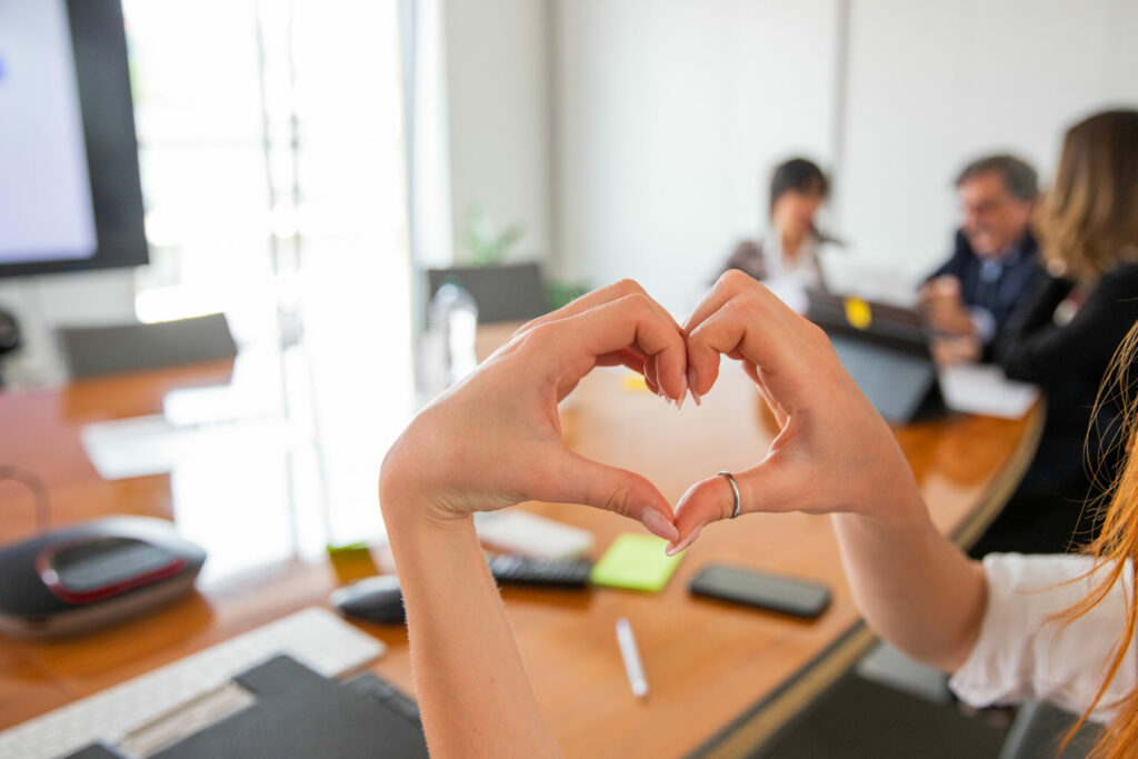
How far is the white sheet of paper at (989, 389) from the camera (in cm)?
202.0
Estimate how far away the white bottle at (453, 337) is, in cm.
154.0
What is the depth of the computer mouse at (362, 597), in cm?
92.2
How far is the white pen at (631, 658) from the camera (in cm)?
83.3
